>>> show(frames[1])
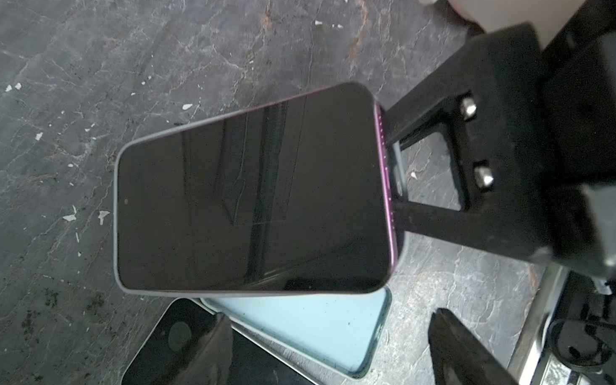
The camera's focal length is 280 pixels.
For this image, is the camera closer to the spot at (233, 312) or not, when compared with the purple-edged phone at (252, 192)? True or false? false
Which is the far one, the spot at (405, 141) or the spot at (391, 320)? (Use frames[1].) the spot at (391, 320)
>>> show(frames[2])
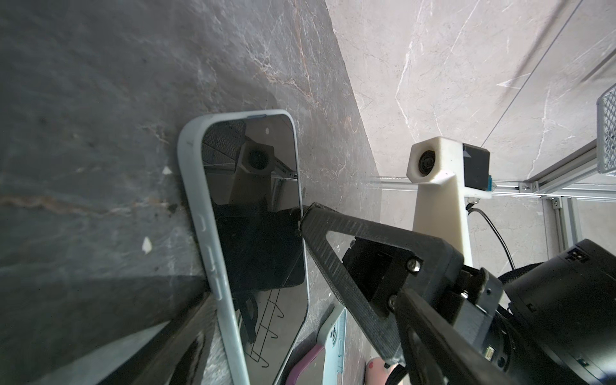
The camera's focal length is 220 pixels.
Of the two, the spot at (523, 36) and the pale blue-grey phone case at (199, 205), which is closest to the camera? the pale blue-grey phone case at (199, 205)
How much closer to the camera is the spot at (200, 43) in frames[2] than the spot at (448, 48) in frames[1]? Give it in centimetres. 21.2 cm
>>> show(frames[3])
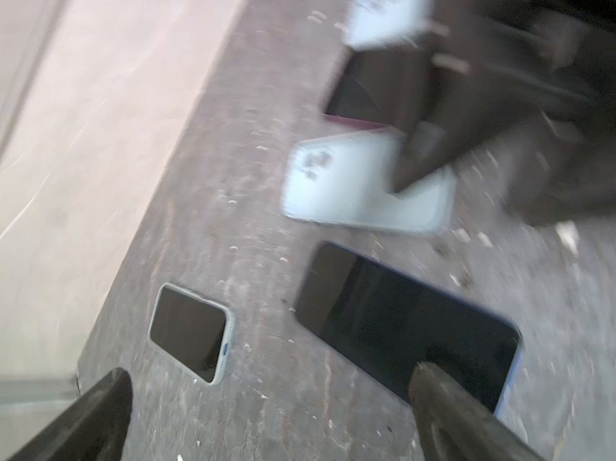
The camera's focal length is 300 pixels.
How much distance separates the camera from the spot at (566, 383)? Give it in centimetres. 17.6 cm
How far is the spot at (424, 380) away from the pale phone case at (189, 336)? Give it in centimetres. 29.6 cm
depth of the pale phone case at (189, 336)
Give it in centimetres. 33.3 cm
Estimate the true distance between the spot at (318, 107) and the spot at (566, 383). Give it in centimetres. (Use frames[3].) 27.6 cm
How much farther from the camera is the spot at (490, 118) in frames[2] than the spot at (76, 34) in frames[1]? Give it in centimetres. 9.5 cm
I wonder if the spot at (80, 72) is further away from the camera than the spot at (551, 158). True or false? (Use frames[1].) true
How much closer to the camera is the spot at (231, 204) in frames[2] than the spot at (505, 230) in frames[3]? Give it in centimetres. 10.9 cm
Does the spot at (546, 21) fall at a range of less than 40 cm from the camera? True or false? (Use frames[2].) true
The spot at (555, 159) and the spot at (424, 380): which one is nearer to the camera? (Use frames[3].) the spot at (424, 380)
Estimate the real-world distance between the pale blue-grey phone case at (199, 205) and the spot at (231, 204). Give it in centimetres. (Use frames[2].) 1.5 cm
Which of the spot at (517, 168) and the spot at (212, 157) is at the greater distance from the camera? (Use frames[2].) the spot at (517, 168)
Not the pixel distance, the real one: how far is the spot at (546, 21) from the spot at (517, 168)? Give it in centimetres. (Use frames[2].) 44.3 cm
